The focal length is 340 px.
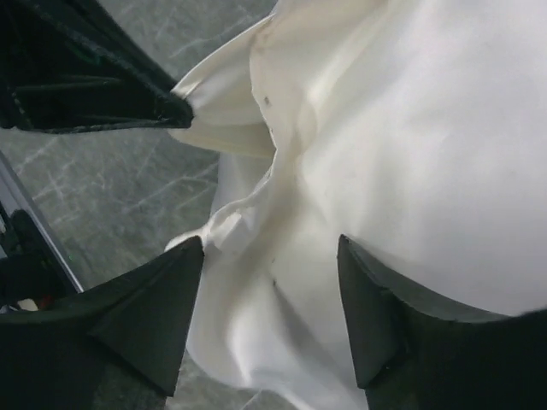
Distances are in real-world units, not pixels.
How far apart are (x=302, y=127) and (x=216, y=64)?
0.05 meters

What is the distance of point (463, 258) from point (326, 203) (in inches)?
2.29

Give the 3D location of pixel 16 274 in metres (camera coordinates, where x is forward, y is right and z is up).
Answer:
(0.437, -0.347, -0.094)

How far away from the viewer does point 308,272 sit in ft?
0.50

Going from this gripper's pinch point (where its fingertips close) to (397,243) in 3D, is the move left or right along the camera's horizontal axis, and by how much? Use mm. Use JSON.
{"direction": "right", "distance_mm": 52}

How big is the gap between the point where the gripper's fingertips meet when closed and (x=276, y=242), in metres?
0.01

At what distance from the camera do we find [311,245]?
152 mm

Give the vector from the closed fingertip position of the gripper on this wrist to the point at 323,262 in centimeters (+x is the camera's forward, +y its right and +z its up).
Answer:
(0.0, 2.4, -0.8)

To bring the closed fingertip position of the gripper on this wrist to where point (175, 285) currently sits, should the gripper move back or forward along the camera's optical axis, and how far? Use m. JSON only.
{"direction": "back", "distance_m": 0.036}

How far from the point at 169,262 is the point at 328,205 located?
7.2 centimetres

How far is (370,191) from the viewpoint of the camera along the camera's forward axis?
0.459 ft

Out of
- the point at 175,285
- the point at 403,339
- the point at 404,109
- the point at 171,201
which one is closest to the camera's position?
the point at 403,339

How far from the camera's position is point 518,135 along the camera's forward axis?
12.1cm

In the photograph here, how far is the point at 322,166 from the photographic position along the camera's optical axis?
153 mm

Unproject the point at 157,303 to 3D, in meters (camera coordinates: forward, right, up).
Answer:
(0.098, -0.036, -0.029)

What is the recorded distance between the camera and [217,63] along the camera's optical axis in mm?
165

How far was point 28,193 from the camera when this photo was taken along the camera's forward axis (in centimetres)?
49.9

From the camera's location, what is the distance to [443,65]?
0.434ft

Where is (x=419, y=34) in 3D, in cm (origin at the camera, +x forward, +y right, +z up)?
(13.8, 5.8, 7.0)

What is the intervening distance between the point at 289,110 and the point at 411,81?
0.185 ft

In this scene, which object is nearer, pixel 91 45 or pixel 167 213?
pixel 91 45

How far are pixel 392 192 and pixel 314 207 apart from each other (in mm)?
36

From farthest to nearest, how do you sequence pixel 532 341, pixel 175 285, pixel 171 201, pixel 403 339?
1. pixel 171 201
2. pixel 175 285
3. pixel 403 339
4. pixel 532 341

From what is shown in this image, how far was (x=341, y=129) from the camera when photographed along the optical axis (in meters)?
0.15

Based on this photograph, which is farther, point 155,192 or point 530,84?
point 155,192

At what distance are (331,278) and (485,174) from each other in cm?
7.3
